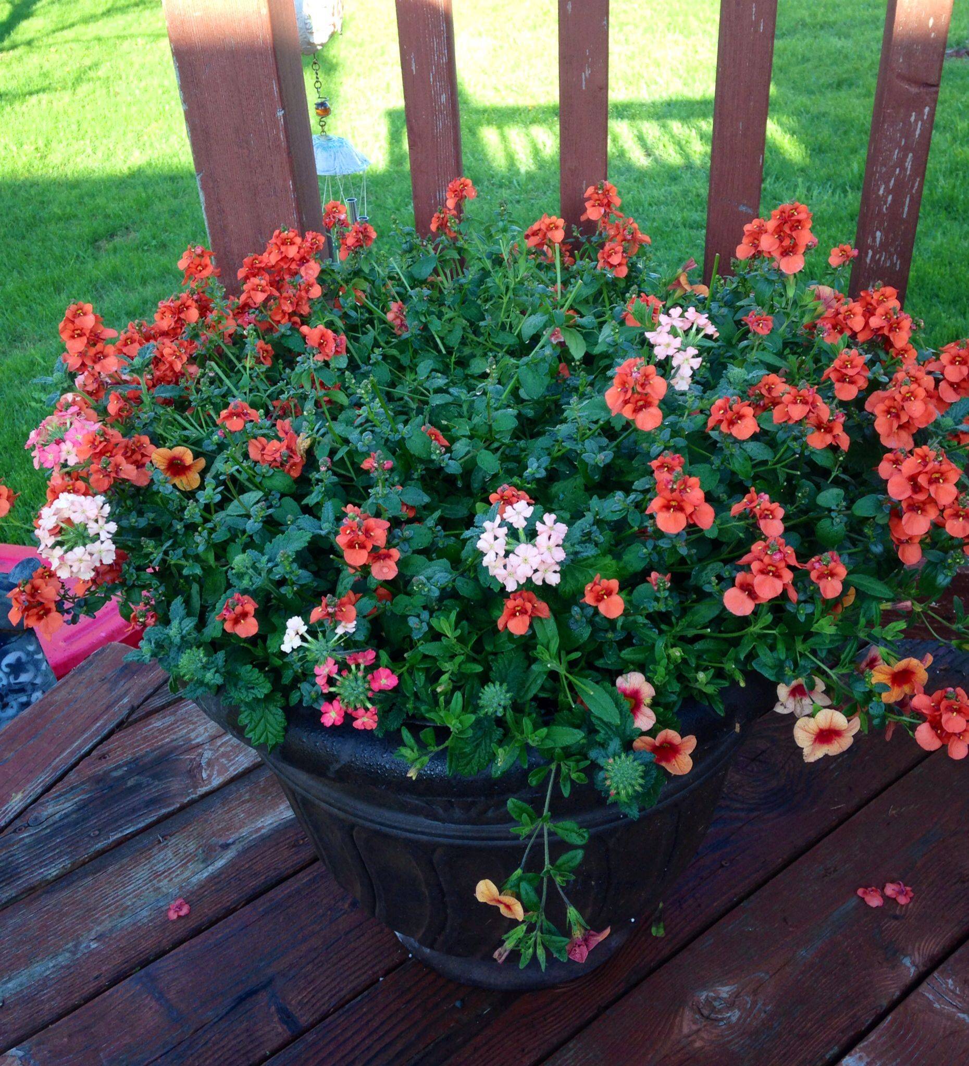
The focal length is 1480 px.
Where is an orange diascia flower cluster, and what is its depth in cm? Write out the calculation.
Pixel: (865, 319)
Endpoints: (823, 310), (911, 329)
Apparent size = sqrt((911 - 823)^2 + (329 - 310)^2) = 90 px
Actual size ≈ 6.4 cm
Distance from the camera = focal length * actual size / apparent size = 1480 * 6.4 / 90 = 105.2 cm
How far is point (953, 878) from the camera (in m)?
1.203
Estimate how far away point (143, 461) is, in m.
1.033
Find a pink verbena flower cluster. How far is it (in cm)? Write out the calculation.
Pixel: (526, 549)
Endpoints: (477, 540), (564, 555)
Apparent size = sqrt((564 - 477)^2 + (555 - 540)^2) = 88 px
Actual size ≈ 5.4 cm
Distance from the camera = focal length * actual size / apparent size = 1480 * 5.4 / 88 = 90.8 cm
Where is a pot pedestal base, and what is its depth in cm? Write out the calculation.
Pixel: (512, 969)
Endpoints: (413, 956), (608, 961)
Apparent size = sqrt((608 - 413)^2 + (961 - 956)^2) = 195 px
Actual size ≈ 15.1 cm
Distance from the camera = focal length * actual size / apparent size = 1480 * 15.1 / 195 = 114.6 cm
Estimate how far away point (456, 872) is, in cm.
101.0
